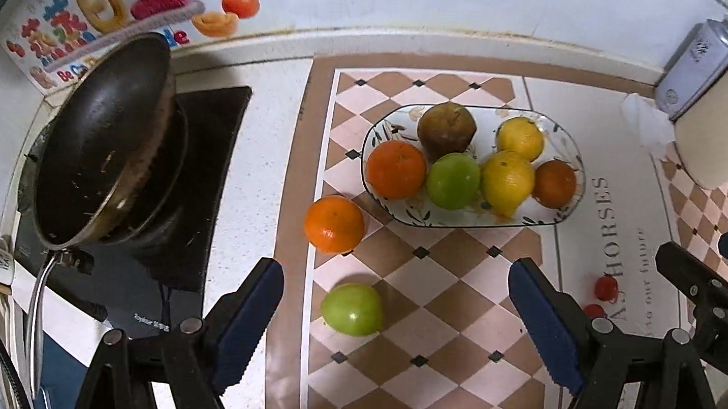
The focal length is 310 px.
Which of the two gets the larger horizontal pixel coordinate, the brown fruit seen at (x=447, y=132) or the loose orange mandarin seen at (x=334, y=223)?
the brown fruit
Of the brown fruit seen at (x=447, y=132) or the loose orange mandarin seen at (x=334, y=223), which one would someone be wrong to call the one on the right in this photo?
the loose orange mandarin
In OpenGL-style texture coordinates with v = 0 at the bottom of the image, which has the smaller v, the loose orange mandarin seen at (x=334, y=223) or the round green apple-looking fruit seen at (x=352, y=309)?
the round green apple-looking fruit
